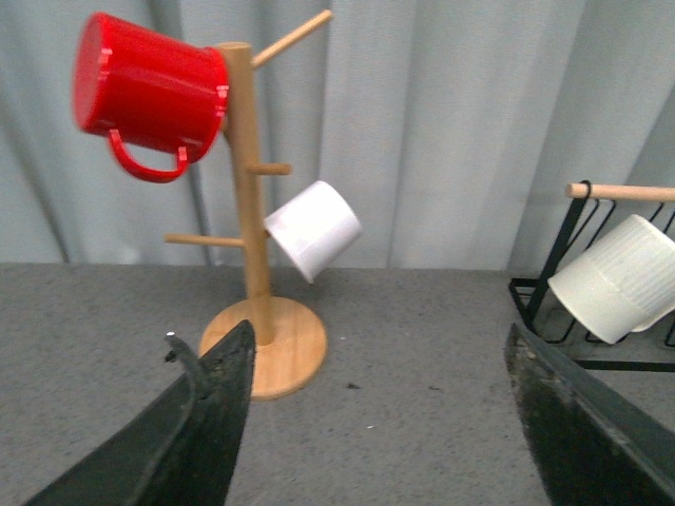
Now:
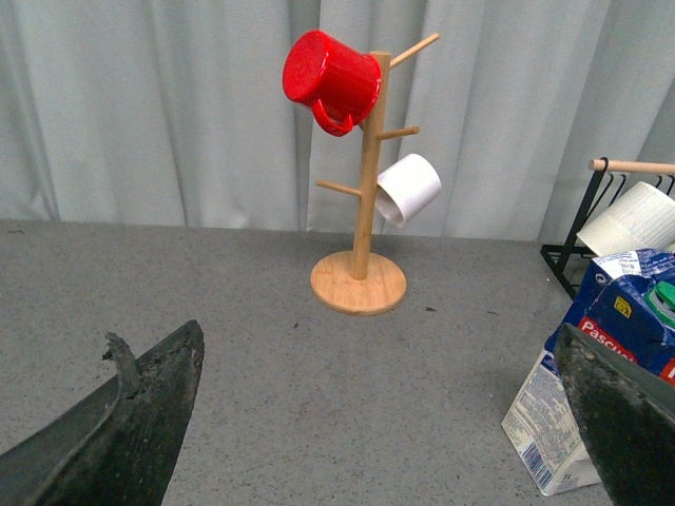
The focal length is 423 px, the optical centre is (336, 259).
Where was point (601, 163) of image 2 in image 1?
[582, 189]
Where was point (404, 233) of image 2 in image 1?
[338, 266]
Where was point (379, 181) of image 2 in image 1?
[267, 226]
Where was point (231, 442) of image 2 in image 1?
out of view
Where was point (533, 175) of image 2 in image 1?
[498, 193]
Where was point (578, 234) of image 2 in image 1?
[551, 281]
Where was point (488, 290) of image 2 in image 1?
[435, 350]
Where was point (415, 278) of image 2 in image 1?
[341, 335]
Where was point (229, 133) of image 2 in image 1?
[94, 148]
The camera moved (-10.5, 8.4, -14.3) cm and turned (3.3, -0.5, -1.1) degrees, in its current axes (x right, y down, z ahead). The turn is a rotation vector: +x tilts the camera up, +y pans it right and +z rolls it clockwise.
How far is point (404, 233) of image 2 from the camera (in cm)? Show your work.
Match in image 1: (338, 266)
Lens distortion: small
Corrected for the turn = (338, 266) rotated by (-3.3, 0.5, 1.1) degrees = (341, 290)
Shift in x = 341 − 404 = -63 px
Pixels from centre = 341 − 336 = 5 px
Depth = (focal length × move right − pixels from centre × move ahead) ÷ shift = (423 × (-10.5) − 5 × (-14.3)) ÷ (-63) = (-4441.5 − (-71.5)) ÷ (-63) = -4370 ÷ (-63) = 69.4 cm
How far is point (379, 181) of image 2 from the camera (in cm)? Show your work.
Match in image 1: (267, 226)
Lens distortion: small
Corrected for the turn = (267, 226) rotated by (-3.3, 0.5, 1.1) degrees = (271, 249)
Shift in x = 271 − 379 = -108 px
Pixels from centre = 271 − 336 = -65 px
Depth = (focal length × move right − pixels from centre × move ahead) ÷ shift = (423 × (-10.5) − (-65) × (-14.3)) ÷ (-108) = (-4441.5 − 929.5) ÷ (-108) = -5371 ÷ (-108) = 49.7 cm
